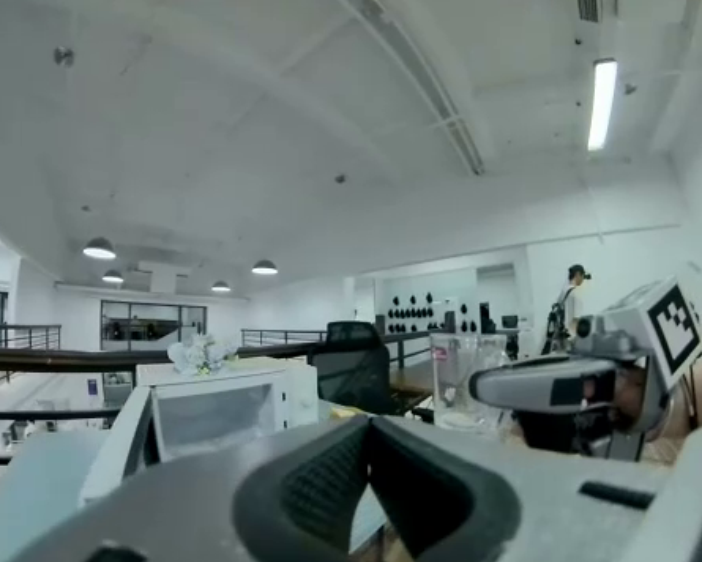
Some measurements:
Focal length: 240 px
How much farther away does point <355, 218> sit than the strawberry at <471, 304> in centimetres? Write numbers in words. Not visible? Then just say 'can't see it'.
can't see it
Where in the image can you see the microwave? Not visible? Then just say 'can't see it'.
<209, 408>
How far off is point <281, 152> from whoever took this picture in centimetres? Write numbers in words.
three hundred fifteen centimetres
What's the depth to point <220, 365> in centimetres? Write numbers in words.
fifty centimetres
